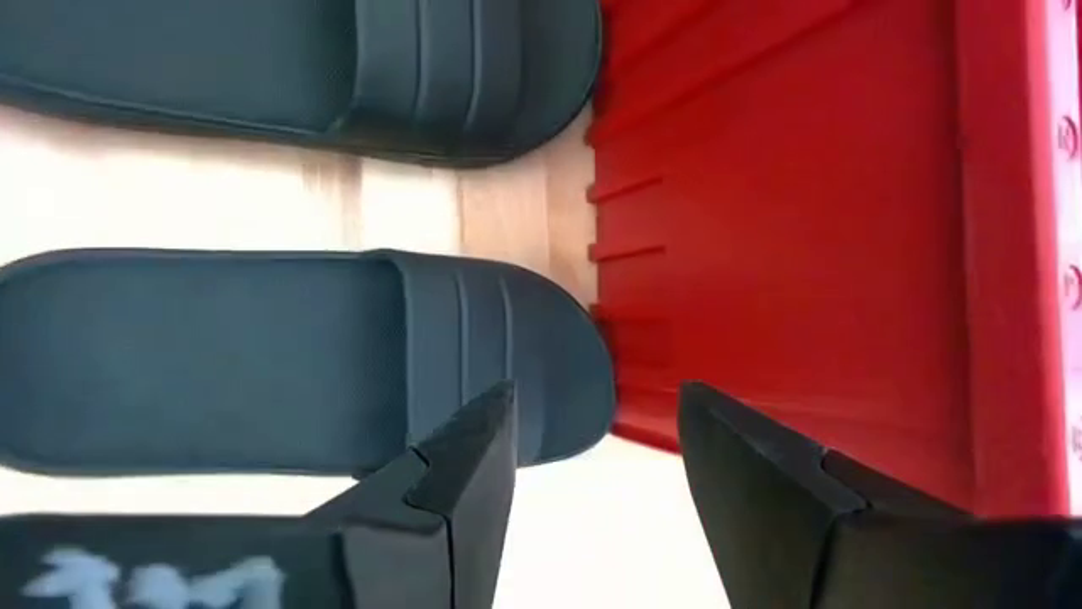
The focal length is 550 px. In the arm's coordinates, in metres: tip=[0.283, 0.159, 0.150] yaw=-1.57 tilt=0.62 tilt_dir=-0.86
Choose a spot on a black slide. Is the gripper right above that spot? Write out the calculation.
Black slide: pixel (212, 362)
Spot straight below the gripper: (437, 364)
Error right in the image ~ -0.074 m
Error up in the image ~ 0.000 m
Image right, in the arm's axes = (cos(yaw), sin(yaw)) = (cos(-1.57), sin(-1.57)) = (0.001, -1.000)
Image up, in the arm's axes = (-sin(yaw), cos(yaw)) = (1.000, 0.001)
Move = error right * image right + error up * image up = -0.074 * (0.001, -1.000) + 0.000 * (1.000, 0.001) = (0.000, 0.074) m
Target = tip + move = (0.283, 0.159) + (0.000, 0.074) = (0.283, 0.233) m
Distance to move = sqrt(0.000**2 + 0.074**2) = 0.074 m
Lined up (within 0.02 m)? 0.074 >= 0.02, so no
